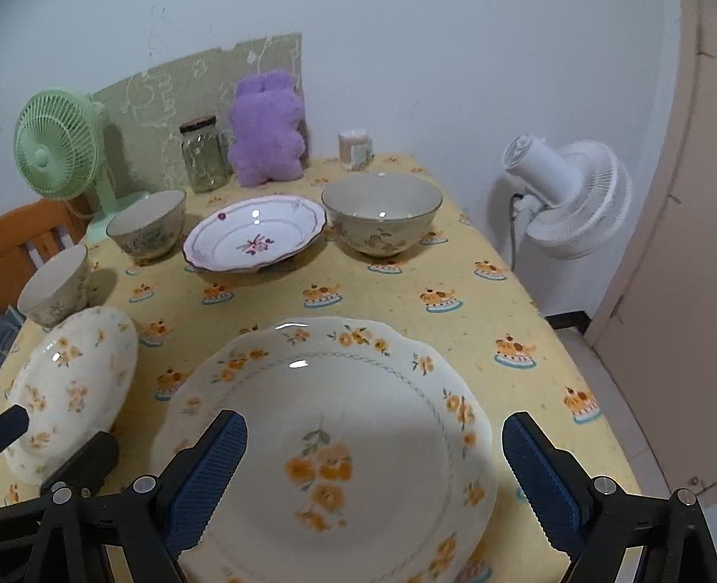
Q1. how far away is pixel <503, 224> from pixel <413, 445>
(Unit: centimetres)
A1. The distance is about 78.2cm.

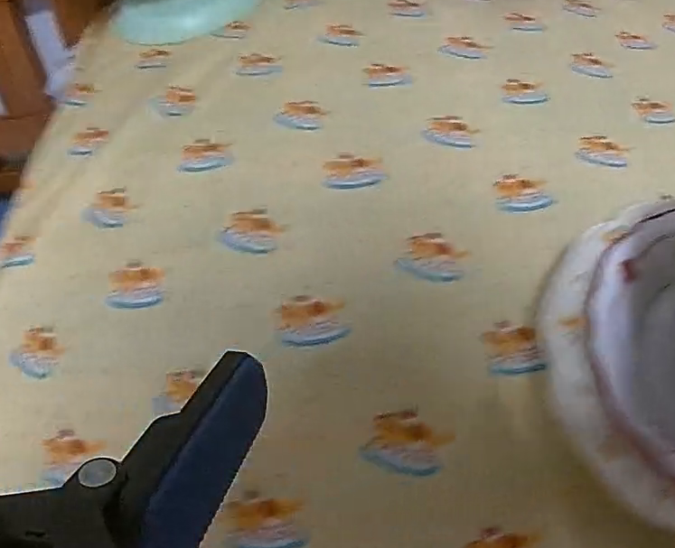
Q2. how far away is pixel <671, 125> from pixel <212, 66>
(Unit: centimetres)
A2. The distance is about 40.4cm.

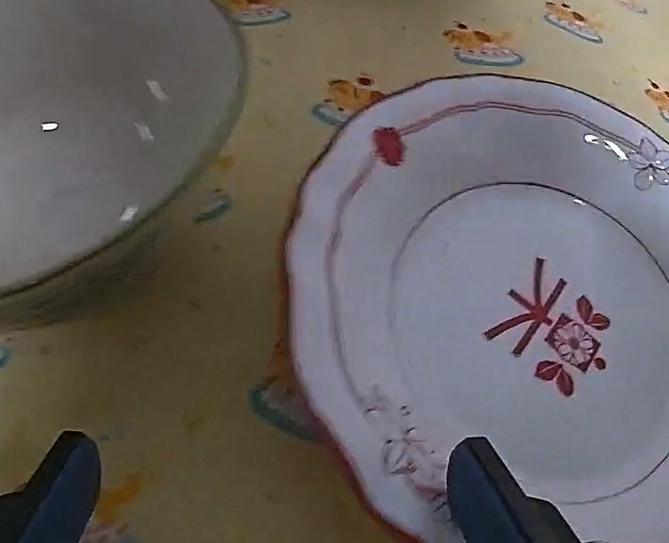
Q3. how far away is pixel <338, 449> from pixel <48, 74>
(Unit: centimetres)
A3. The distance is about 14.7cm.

